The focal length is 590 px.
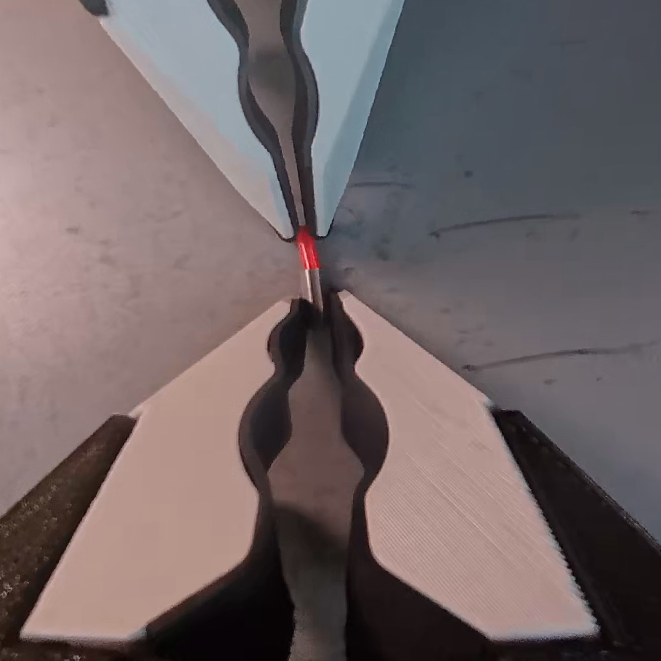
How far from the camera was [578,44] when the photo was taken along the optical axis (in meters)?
0.166

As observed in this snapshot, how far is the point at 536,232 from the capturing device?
0.155 meters

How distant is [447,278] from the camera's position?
0.154 meters

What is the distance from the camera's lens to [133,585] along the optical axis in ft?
0.220

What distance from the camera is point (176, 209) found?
169 mm

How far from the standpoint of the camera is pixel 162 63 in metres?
0.119

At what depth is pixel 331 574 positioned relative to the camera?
0.139 meters

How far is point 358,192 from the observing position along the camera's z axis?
16.3 cm
